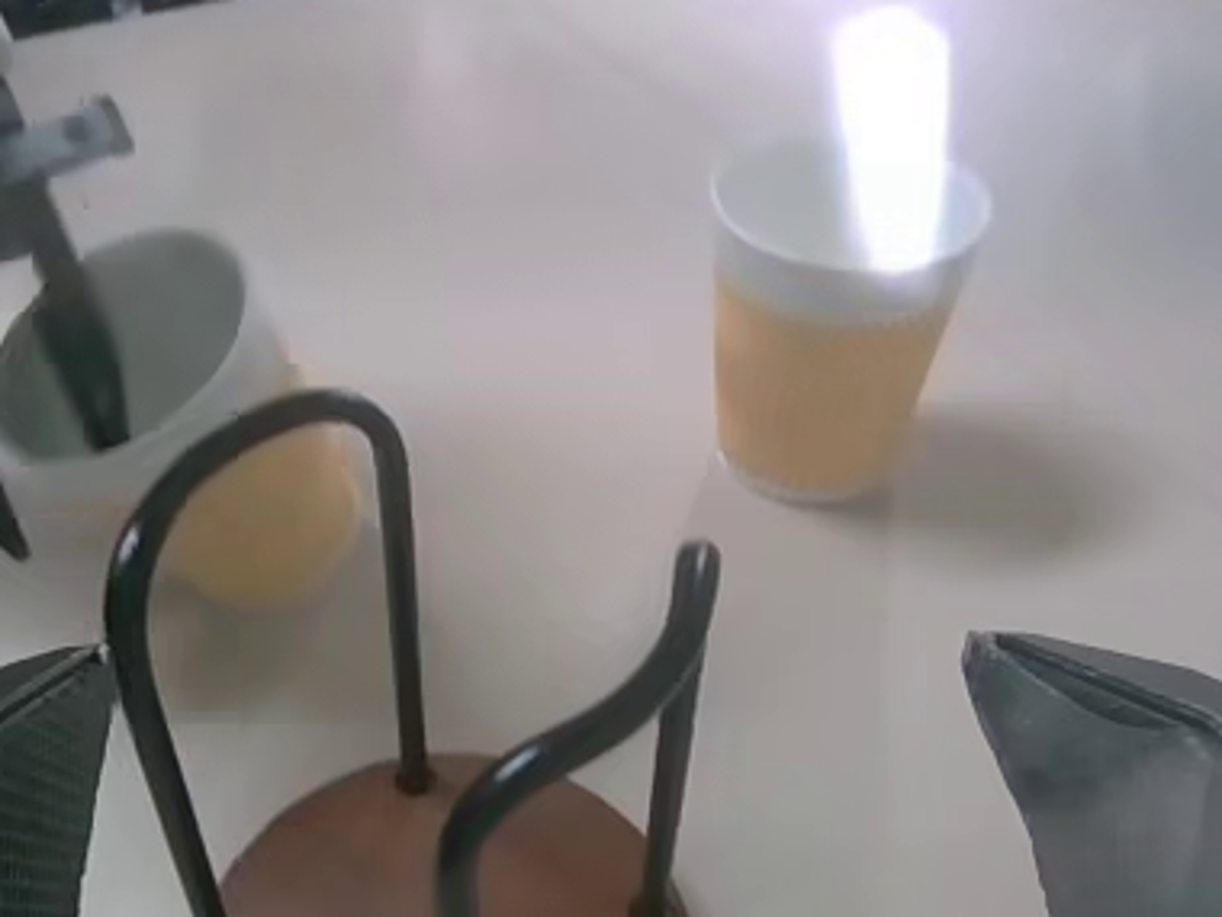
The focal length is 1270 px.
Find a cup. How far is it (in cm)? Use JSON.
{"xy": [876, 297], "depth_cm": 32.2}
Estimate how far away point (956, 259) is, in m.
0.32
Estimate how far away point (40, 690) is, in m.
0.09
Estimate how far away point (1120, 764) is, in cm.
8.2
